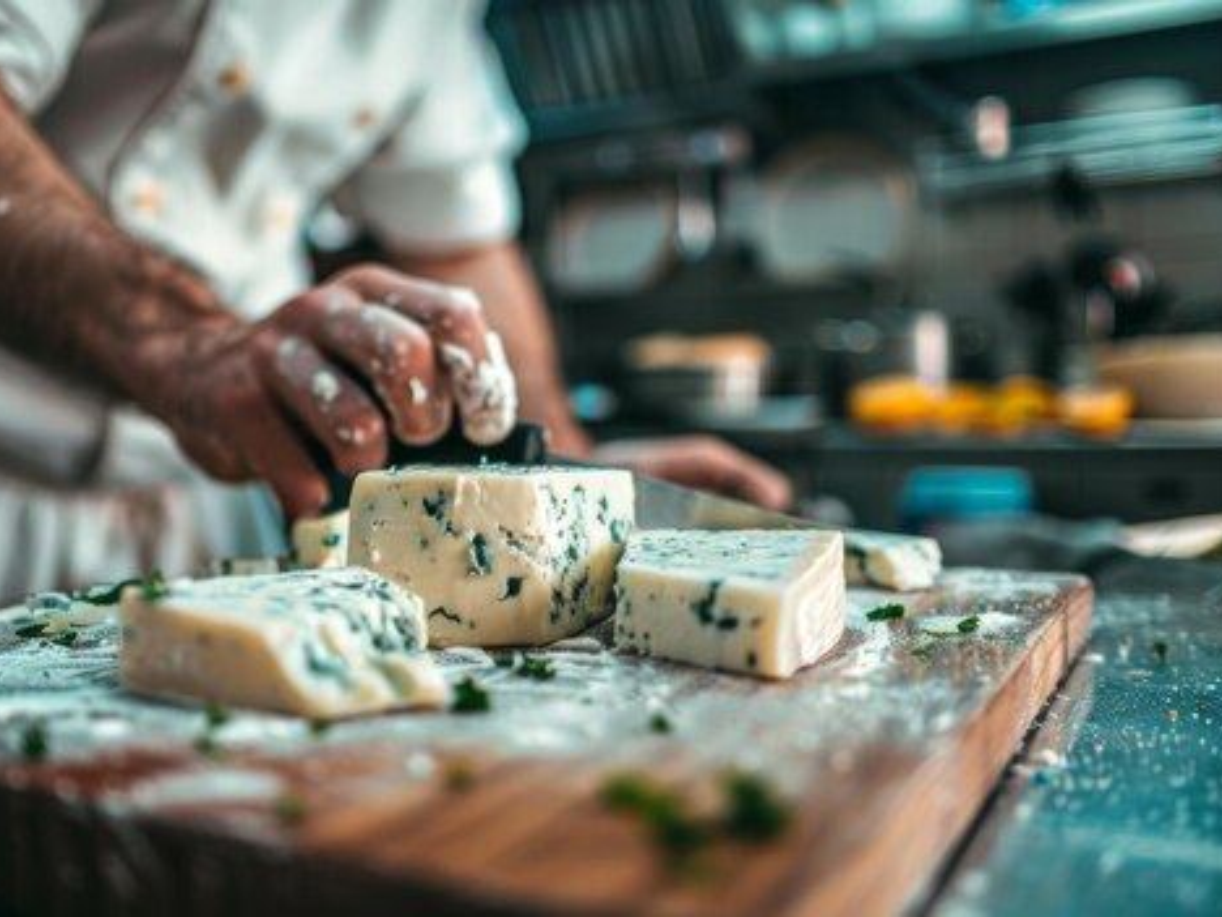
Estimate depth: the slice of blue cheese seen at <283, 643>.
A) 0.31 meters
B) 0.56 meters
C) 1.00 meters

B) 0.56 meters

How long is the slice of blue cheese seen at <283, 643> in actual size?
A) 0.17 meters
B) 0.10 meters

B) 0.10 meters

